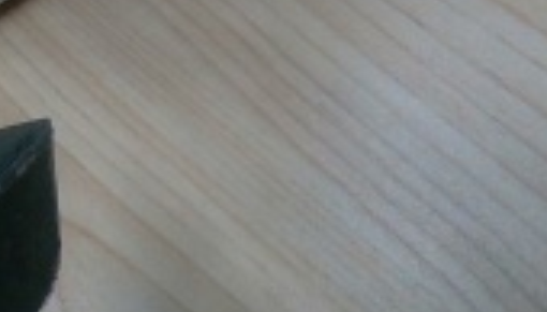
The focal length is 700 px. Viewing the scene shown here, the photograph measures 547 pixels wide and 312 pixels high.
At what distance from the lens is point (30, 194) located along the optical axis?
87mm

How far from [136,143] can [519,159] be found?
0.08 meters

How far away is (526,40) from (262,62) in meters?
0.06

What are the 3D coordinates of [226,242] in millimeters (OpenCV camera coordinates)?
(-9, 16, 130)

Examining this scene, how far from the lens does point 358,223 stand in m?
0.13

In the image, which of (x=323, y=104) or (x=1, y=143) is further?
(x=323, y=104)

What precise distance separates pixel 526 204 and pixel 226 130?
0.06m

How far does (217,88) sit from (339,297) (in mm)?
55

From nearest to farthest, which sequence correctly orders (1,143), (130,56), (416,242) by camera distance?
(1,143)
(416,242)
(130,56)

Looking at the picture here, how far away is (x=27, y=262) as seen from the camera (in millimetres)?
88

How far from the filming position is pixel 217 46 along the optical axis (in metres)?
0.16

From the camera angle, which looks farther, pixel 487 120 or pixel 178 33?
pixel 178 33

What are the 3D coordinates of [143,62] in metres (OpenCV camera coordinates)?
(-0.030, -0.021, 0.159)

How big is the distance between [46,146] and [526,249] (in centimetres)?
8.0

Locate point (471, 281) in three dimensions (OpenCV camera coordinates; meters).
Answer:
(0.033, 0.021, 0.119)

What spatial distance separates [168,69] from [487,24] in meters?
0.07

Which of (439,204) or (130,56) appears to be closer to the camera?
(439,204)

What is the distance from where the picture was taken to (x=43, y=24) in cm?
17.2

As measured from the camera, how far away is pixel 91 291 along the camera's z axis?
12.9cm

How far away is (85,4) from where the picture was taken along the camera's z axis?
0.569 feet

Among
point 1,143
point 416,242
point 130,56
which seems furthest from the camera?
point 130,56

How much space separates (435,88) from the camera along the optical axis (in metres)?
0.14

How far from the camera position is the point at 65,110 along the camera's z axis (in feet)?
0.51
